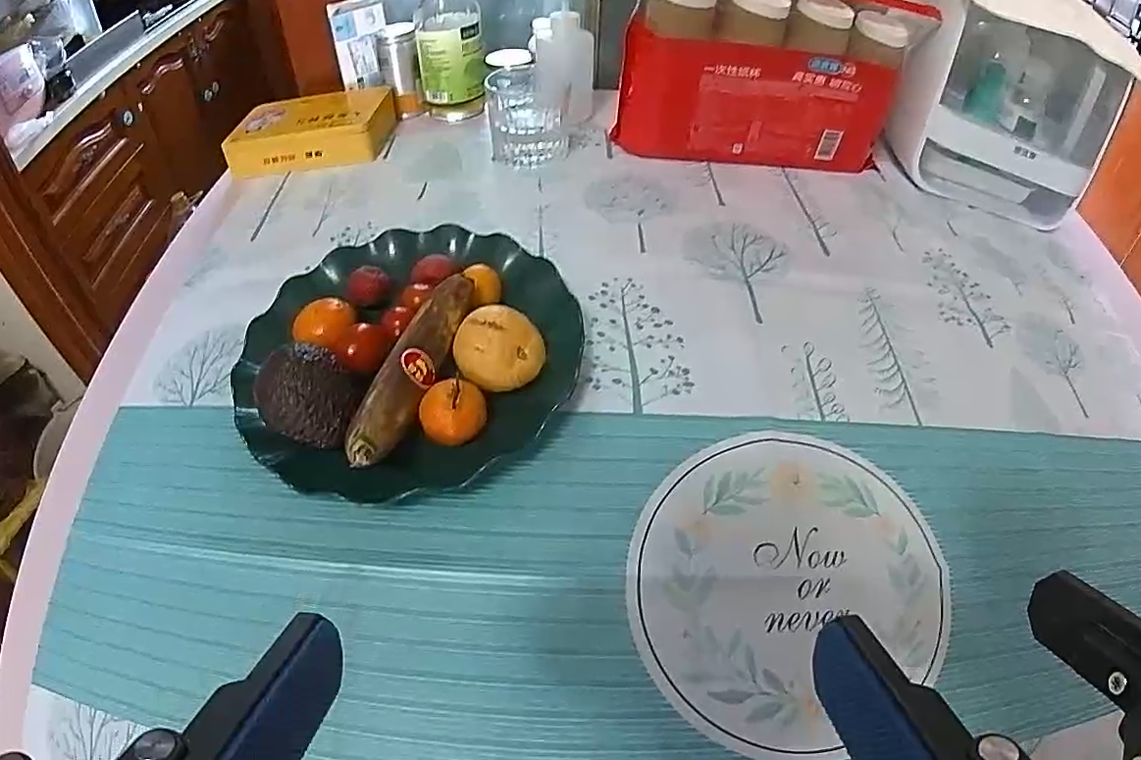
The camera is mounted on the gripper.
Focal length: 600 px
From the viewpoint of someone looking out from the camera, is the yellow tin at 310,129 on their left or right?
left

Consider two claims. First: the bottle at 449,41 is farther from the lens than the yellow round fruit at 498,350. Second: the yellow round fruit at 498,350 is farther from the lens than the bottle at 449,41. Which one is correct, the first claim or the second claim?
the first claim

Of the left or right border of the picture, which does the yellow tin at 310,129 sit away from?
right

